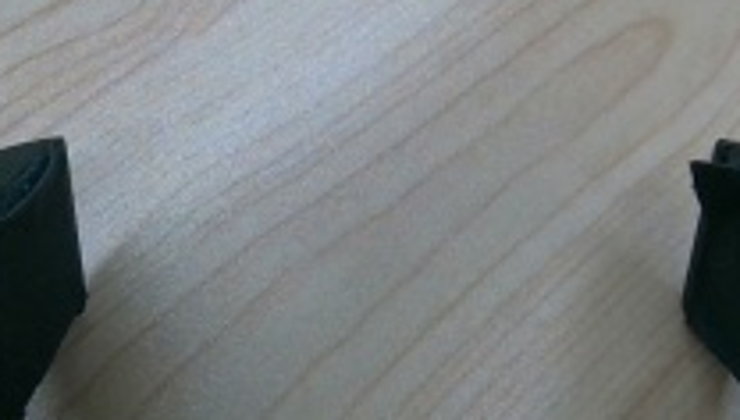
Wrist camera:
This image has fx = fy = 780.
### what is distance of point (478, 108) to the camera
4.5in

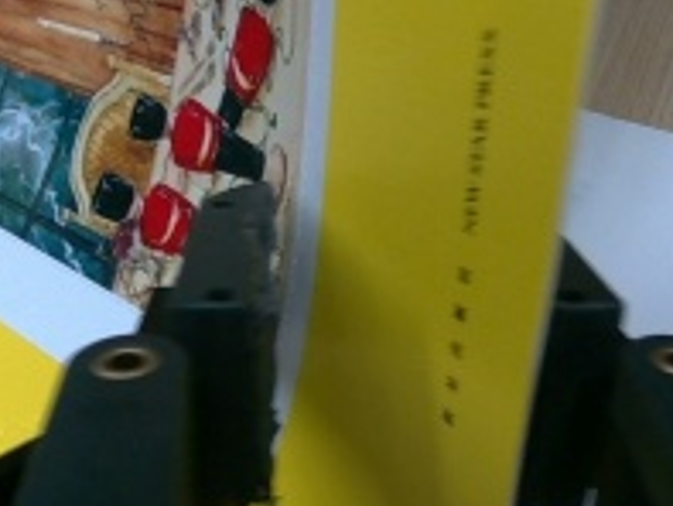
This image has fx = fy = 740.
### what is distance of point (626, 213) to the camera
6.4in

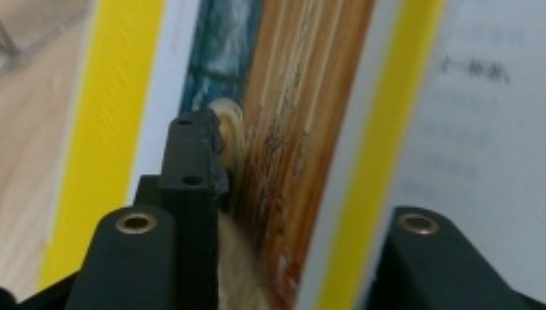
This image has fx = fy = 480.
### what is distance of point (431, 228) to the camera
3.2in

